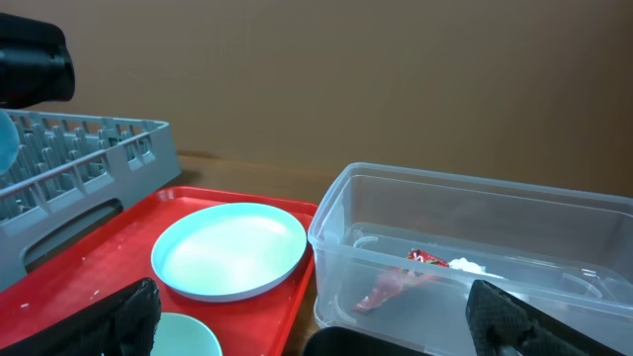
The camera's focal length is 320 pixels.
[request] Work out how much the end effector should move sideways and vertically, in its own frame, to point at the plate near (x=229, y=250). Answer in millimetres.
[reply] You'd move 107 mm to the left and 180 mm down.
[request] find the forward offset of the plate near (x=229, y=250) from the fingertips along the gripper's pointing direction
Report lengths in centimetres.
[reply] The plate near (x=229, y=250): 25.5 cm.
